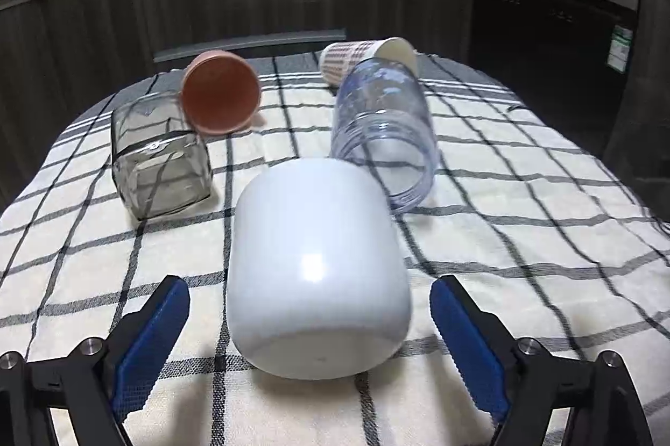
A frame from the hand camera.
### When you look at this photo, can you tell me which of the two, the checked cloth or the white cup @ x=317, y=283, is positioned farther away from the camera that took it?
The checked cloth.

### Grasp planning: width of the white cup @ x=317, y=283? No need to be exact. Say it as you would aloud.
Six centimetres.

